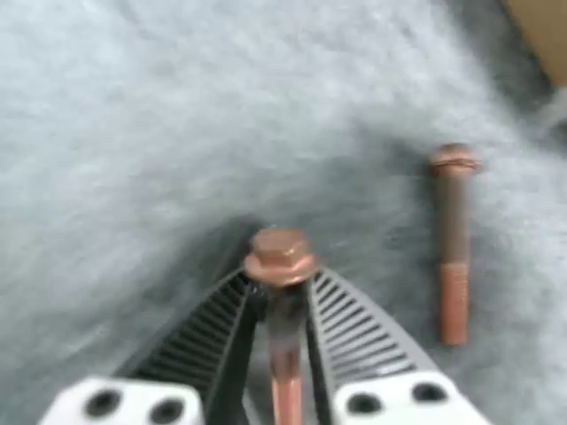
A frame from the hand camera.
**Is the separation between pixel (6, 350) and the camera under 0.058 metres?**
No.

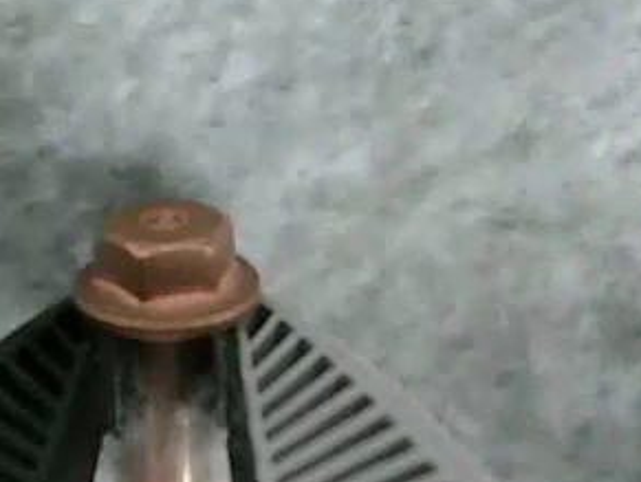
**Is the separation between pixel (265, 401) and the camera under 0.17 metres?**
Yes.

